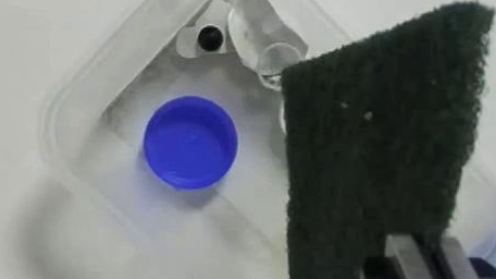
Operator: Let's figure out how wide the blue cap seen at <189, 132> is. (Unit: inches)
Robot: 1.5 inches
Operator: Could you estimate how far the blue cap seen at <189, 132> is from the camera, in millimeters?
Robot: 334 millimeters
